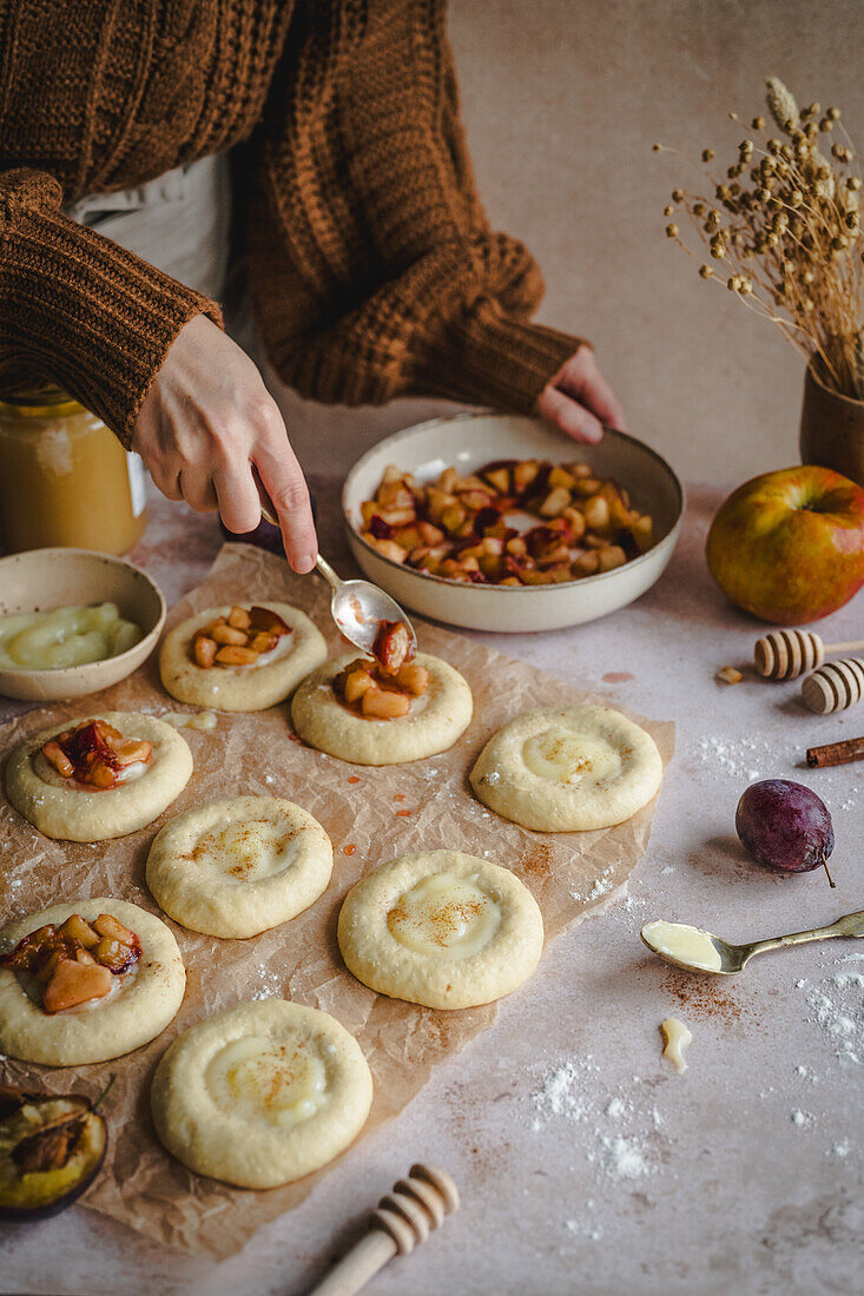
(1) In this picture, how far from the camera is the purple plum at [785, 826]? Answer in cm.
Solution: 68.5
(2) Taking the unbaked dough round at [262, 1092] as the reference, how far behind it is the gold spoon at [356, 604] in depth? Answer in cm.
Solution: 20.2
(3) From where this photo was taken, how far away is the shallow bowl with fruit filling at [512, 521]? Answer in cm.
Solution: 90.1
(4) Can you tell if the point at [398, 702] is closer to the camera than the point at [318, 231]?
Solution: yes
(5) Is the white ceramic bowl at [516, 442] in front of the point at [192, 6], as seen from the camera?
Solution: no
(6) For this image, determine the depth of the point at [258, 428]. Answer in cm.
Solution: 69.5
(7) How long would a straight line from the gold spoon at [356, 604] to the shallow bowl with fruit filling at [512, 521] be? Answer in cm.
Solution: 14.0
